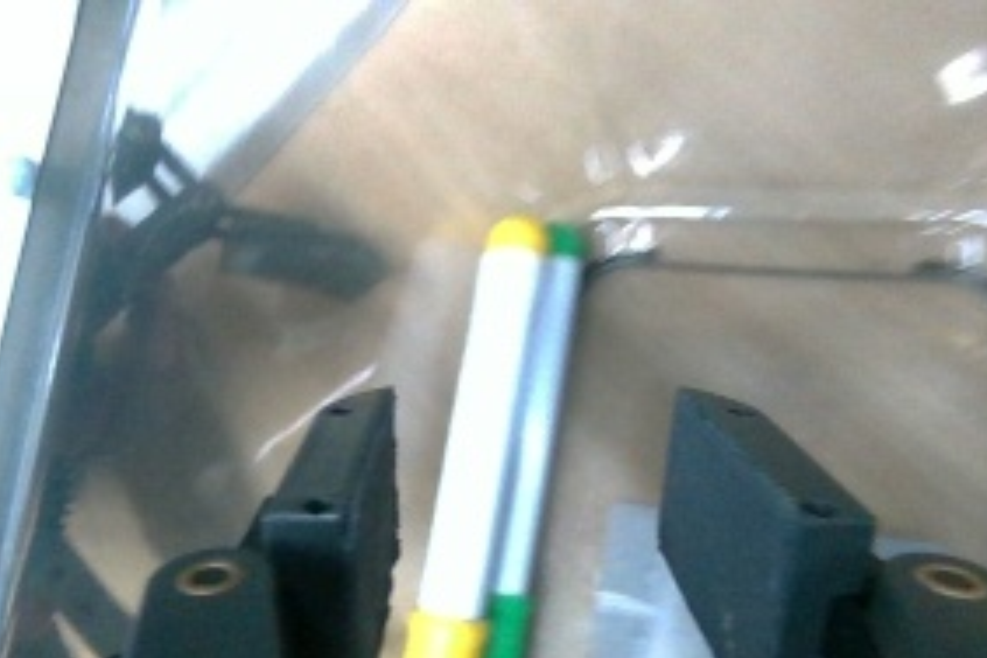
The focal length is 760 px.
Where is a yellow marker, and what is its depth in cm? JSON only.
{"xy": [446, 628], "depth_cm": 15.9}
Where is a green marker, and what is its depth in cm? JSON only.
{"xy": [547, 344], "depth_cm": 17.6}
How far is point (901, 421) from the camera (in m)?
0.170
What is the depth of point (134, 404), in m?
0.241
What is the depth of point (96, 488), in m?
0.242
